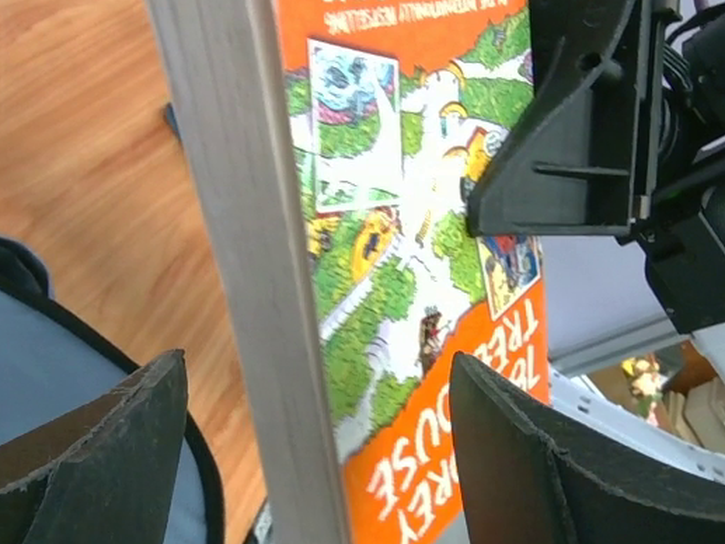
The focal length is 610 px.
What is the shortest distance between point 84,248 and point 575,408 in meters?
0.37

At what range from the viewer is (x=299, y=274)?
14.1 cm

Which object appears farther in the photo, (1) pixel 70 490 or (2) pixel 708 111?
(2) pixel 708 111

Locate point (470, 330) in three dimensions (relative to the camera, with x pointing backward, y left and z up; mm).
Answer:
(-200, -35, -19)

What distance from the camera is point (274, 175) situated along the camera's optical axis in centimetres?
13.5

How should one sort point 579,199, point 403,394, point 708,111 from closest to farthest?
1. point 403,394
2. point 579,199
3. point 708,111

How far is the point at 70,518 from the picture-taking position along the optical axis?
0.244ft

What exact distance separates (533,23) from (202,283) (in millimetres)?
330

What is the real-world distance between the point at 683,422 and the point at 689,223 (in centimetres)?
202.8

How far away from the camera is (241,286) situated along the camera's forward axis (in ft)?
0.50

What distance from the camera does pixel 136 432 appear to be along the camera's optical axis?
102mm

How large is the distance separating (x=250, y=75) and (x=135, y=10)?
0.52m

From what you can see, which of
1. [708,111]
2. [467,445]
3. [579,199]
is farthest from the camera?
[708,111]

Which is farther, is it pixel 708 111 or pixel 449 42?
pixel 708 111

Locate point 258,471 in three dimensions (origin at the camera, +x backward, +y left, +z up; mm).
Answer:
(-449, 79, -151)

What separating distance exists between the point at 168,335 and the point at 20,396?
0.17m

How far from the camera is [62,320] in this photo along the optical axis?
1.026ft

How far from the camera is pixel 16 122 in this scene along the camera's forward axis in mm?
430

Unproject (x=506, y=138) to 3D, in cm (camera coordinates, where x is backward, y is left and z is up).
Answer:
(-20.8, -4.8, 4.5)

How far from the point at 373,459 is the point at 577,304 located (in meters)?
0.67

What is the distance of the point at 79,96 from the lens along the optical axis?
18.89 inches

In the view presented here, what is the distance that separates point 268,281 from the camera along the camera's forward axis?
0.479ft

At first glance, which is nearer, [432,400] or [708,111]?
[432,400]
